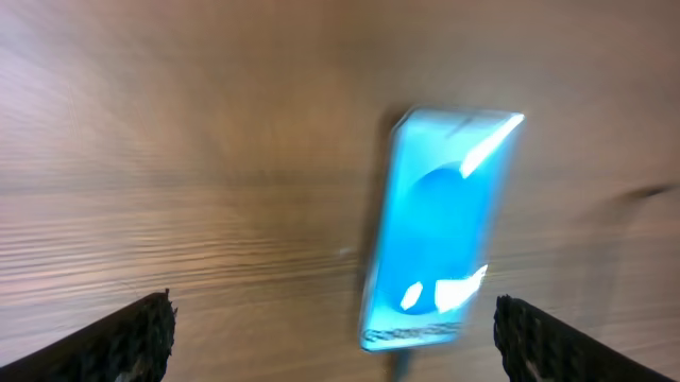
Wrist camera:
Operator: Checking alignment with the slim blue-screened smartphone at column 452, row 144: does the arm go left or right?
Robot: right
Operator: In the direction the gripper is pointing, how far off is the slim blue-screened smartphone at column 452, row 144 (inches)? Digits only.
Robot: 3.8
